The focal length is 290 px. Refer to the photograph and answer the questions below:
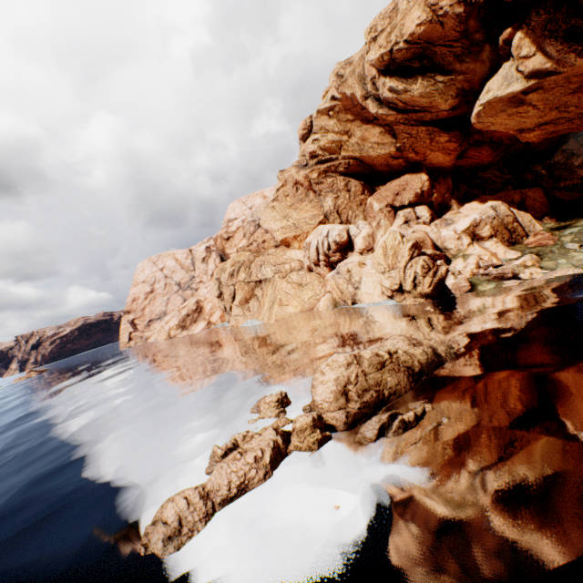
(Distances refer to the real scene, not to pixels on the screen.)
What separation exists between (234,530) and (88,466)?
12525mm

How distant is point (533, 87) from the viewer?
25.1 m

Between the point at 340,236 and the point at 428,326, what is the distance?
28990 mm

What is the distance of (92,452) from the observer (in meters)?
18.4

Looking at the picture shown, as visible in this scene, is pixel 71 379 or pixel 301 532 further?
pixel 71 379

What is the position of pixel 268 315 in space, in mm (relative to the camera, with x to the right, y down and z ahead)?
(-4231, 4397, 53094)

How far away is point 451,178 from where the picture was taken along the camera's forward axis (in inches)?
1893

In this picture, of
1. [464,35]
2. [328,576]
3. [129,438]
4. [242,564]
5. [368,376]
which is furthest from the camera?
[464,35]

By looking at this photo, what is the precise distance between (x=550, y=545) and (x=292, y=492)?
6783mm

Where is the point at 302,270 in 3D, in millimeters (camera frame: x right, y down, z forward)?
(2244, -4218, 57438)

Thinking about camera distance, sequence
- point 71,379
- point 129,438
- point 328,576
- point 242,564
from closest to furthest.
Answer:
1. point 328,576
2. point 242,564
3. point 129,438
4. point 71,379

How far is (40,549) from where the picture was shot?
11.0 metres

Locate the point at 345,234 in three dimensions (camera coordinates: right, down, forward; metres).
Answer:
(9.16, -9.62, 49.25)

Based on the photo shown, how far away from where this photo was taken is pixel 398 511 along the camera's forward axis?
8.05 m

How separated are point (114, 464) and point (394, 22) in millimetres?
43211

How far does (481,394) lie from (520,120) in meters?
30.8

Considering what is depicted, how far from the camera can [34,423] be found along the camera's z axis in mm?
30266

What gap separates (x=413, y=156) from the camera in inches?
1644

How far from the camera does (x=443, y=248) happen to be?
36.5 metres

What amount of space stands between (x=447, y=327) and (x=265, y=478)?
1695 centimetres

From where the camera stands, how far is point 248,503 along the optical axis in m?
10.1

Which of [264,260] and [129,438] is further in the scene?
[264,260]

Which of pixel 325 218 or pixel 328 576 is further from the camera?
pixel 325 218
